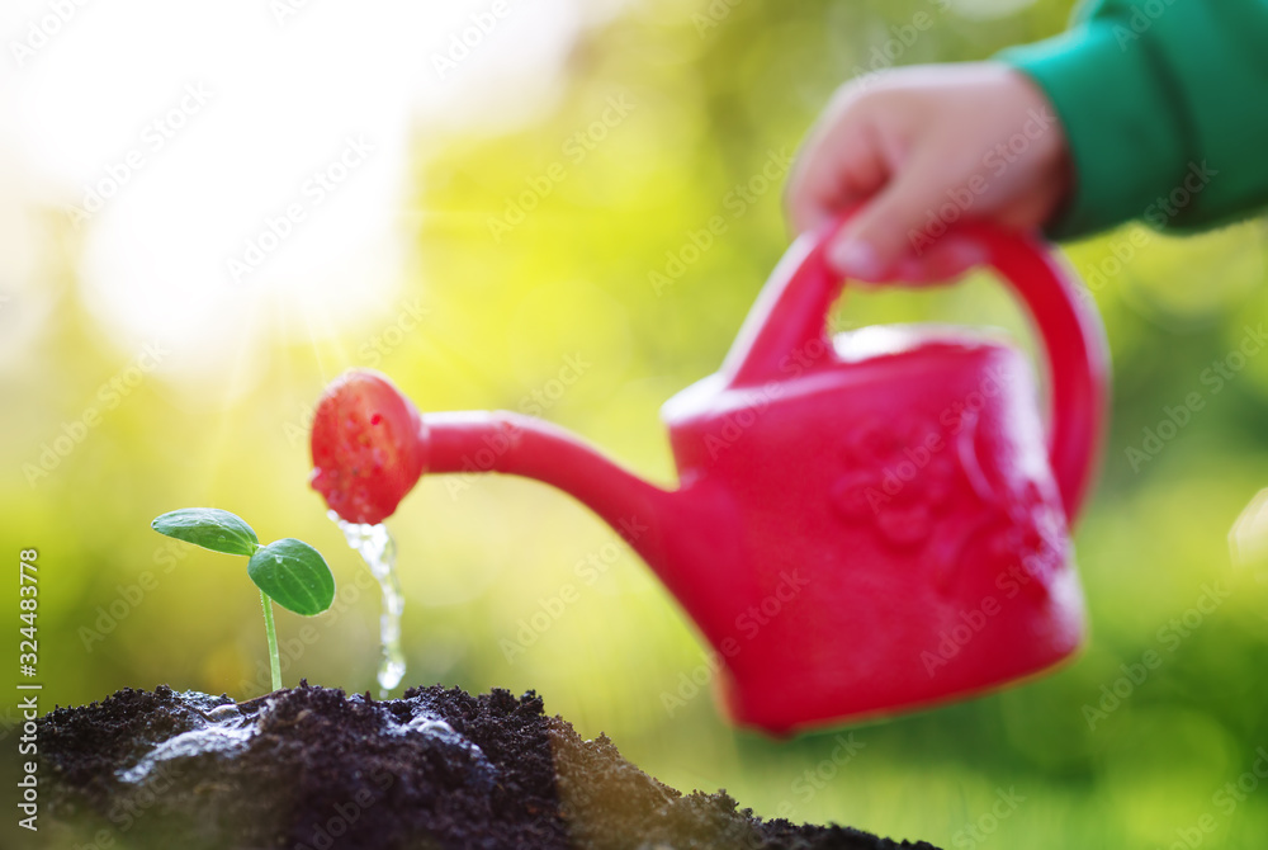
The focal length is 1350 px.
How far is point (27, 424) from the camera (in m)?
0.624
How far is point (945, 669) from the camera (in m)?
0.389
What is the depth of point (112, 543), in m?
0.624
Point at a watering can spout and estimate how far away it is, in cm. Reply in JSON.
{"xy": [471, 445], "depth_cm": 34.6}
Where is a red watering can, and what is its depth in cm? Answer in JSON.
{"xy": [819, 494], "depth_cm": 39.1}
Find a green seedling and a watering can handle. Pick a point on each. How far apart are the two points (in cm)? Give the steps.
Green seedling: at (264, 566), depth ≈ 31.6 cm
Watering can handle: at (1026, 275), depth ≈ 43.9 cm
Offset in the image plane ≈ 22.9 cm
Depth offset = 43.9 − 31.6 = 12.3 cm
Distance = √(offset in the image plane² + depth offset²) = √(22.9² + 12.3²) = 26.0 cm
